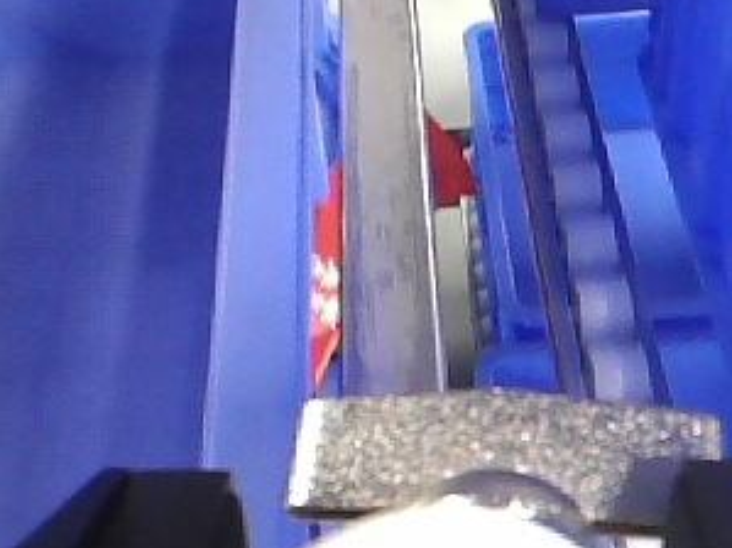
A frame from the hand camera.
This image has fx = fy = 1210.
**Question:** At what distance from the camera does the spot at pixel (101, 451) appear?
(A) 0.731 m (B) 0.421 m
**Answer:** B

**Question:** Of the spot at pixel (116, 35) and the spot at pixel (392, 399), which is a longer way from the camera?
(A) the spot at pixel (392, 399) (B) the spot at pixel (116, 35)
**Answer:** B

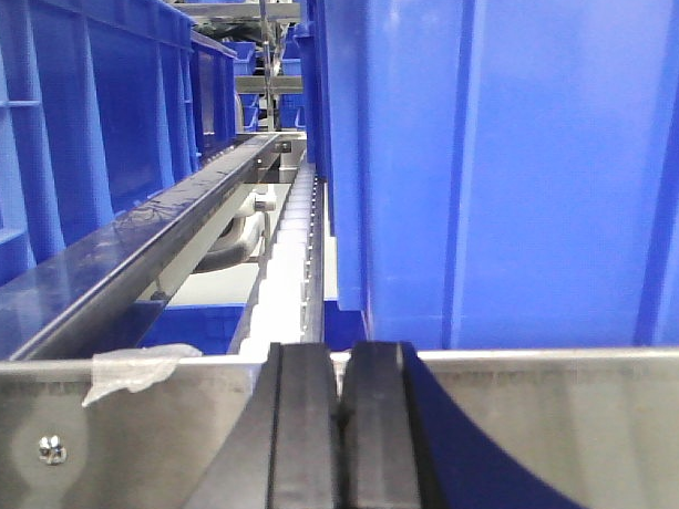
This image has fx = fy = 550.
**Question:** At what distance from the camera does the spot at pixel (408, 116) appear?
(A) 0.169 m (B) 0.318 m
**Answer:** A

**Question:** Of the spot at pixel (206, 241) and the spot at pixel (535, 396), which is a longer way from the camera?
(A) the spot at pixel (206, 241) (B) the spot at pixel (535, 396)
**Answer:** A

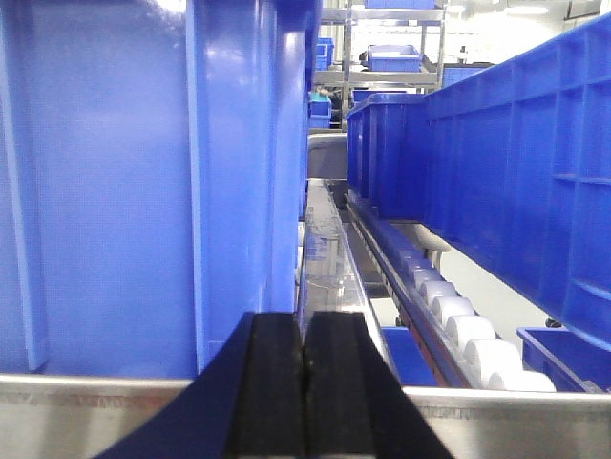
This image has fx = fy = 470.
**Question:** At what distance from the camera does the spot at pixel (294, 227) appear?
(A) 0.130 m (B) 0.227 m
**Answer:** B

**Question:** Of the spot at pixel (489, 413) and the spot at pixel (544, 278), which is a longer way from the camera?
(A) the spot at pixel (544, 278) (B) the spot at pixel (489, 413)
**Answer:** A

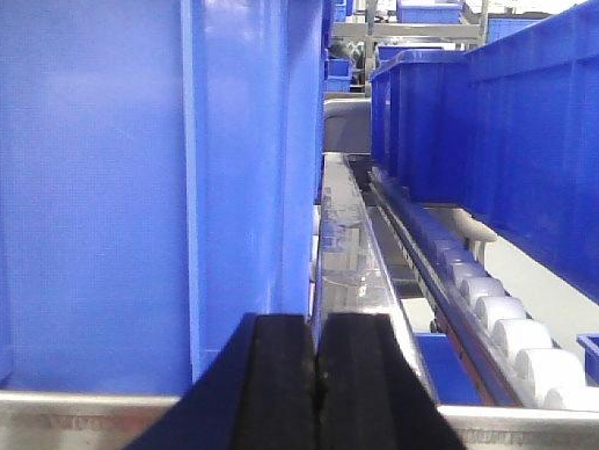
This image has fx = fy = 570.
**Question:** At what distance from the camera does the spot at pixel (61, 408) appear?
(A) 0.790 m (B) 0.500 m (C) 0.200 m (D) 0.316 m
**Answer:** C

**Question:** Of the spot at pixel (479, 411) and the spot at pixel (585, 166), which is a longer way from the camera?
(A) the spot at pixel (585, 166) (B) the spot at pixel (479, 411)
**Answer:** A

